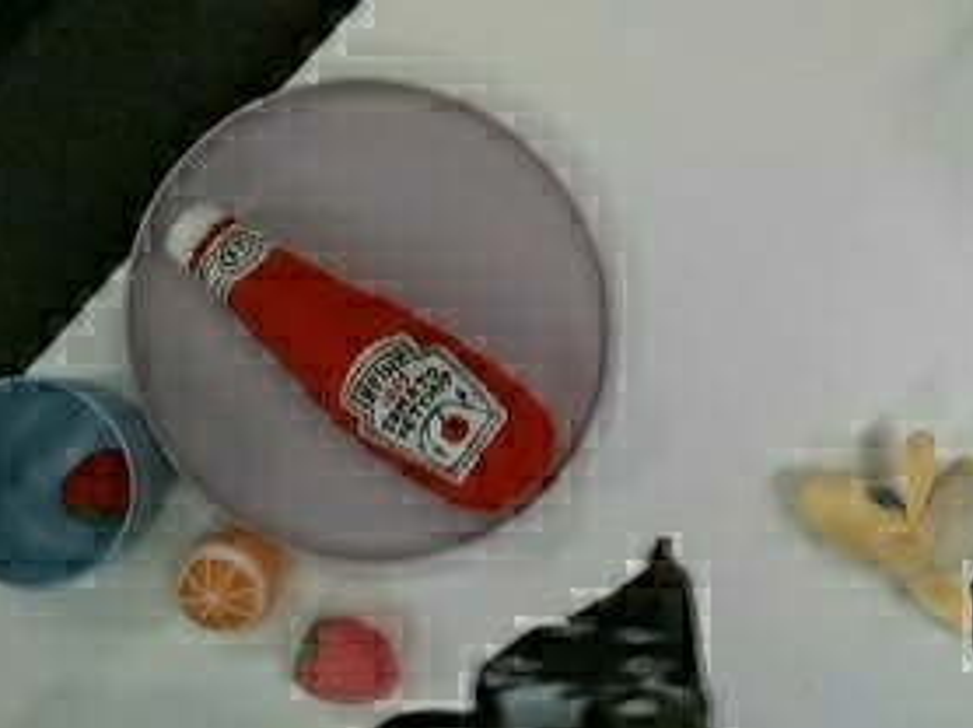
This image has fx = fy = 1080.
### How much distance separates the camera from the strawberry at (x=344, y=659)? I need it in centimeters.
~55.7 cm.

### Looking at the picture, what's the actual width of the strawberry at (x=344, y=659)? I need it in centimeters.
~5.0 cm.

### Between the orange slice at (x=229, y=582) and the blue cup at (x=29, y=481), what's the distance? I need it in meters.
~0.128 m.

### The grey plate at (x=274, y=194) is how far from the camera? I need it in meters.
~0.591 m.

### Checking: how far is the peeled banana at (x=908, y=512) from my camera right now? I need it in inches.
~22.8 in.

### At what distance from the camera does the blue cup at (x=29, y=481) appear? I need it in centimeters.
~57.7 cm.

